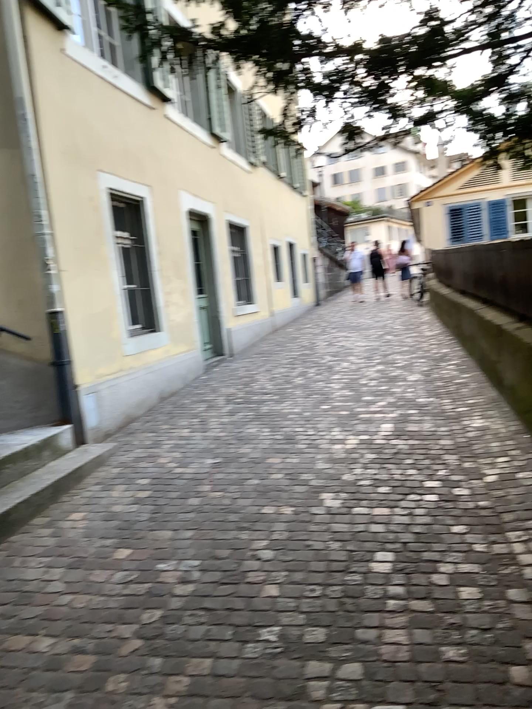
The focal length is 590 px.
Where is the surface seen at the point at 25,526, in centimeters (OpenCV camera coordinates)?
(-141, 101, 344)

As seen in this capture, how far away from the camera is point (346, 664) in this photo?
212cm

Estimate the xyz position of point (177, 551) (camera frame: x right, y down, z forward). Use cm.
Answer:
(-46, 102, 304)

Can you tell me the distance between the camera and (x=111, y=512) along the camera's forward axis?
356 cm

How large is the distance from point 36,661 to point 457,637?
1.61 metres

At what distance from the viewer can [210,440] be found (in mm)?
4805

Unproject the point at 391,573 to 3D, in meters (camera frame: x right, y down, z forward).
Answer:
(0.56, 1.00, 2.69)

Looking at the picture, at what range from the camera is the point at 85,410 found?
486 centimetres

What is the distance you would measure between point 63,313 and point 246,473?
1.98 metres

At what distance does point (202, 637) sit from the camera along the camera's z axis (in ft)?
7.68

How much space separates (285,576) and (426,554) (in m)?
0.69

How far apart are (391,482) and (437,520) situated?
0.58m

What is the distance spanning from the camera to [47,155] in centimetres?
474

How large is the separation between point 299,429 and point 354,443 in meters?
0.62

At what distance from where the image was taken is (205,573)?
2.81 metres

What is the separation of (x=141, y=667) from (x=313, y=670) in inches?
25.0

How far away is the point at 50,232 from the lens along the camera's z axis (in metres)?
4.61

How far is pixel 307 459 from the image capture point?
4207 mm
